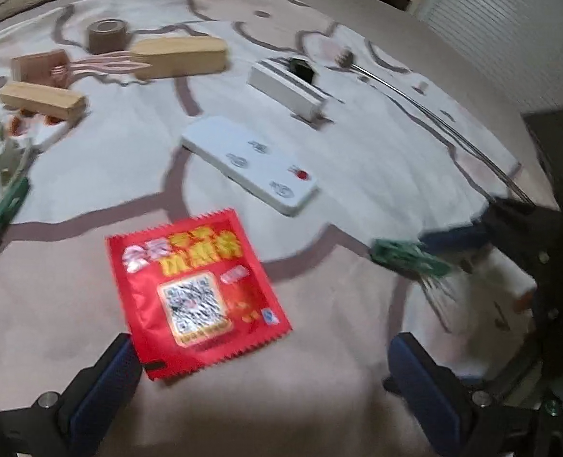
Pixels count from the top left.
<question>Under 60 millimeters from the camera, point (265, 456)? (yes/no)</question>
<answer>no</answer>
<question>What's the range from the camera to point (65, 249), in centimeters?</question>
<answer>Somewhere near 11.0 centimeters.</answer>
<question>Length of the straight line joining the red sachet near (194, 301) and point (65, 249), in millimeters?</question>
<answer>Just about 68 millimeters.</answer>
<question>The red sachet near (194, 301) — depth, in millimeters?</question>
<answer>Depth: 112 millimeters.</answer>
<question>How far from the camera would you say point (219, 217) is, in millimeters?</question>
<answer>About 138 millimeters.</answer>
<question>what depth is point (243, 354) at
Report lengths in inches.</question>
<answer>Its depth is about 4.4 inches.</answer>
